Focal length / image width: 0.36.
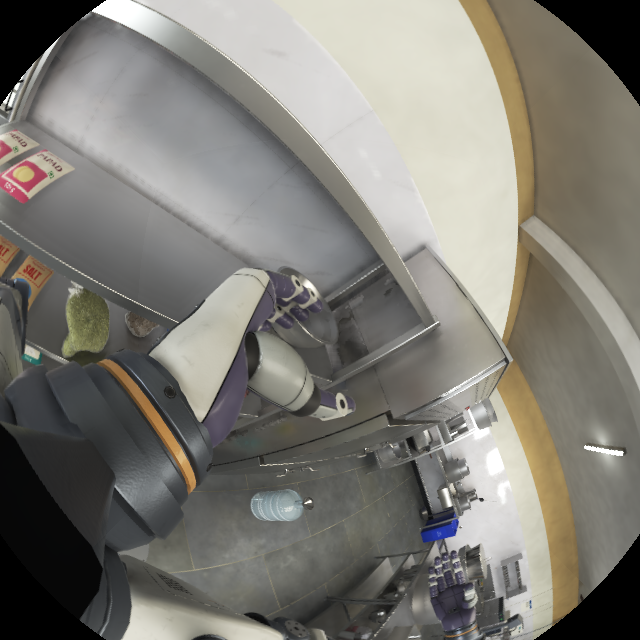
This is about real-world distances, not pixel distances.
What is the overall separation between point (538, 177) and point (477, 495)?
5.70m

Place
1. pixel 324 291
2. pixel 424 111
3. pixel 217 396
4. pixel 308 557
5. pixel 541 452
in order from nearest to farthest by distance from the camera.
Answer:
1. pixel 217 396
2. pixel 424 111
3. pixel 324 291
4. pixel 308 557
5. pixel 541 452

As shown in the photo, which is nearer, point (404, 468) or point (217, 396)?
point (217, 396)

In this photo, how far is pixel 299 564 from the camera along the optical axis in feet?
4.12

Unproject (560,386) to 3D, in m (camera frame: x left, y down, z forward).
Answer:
(-3.899, 1.078, 2.185)

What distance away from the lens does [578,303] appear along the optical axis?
1.09 metres

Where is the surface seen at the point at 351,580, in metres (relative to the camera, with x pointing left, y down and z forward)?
(-0.354, 2.930, 1.389)

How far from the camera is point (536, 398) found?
348.6 cm

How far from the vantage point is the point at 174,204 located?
53.4 centimetres

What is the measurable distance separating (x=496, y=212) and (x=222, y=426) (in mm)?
1262

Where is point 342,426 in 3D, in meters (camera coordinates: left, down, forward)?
(-0.084, 0.396, 0.799)

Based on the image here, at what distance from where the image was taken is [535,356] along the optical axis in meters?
2.94

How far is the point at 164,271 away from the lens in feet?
1.42

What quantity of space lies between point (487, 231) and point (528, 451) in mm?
5766

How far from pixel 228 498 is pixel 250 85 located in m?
2.12

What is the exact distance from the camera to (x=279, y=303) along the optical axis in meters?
0.21

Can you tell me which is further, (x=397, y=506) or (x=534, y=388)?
(x=534, y=388)

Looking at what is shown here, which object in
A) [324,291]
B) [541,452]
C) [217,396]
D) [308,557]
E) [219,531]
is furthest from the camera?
[541,452]

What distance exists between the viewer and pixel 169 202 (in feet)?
1.72

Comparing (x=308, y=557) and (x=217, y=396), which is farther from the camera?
(x=308, y=557)

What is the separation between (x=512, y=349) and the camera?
4.18 metres

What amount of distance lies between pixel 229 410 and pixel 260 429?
3.682 feet

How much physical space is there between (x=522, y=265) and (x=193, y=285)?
10.617 ft
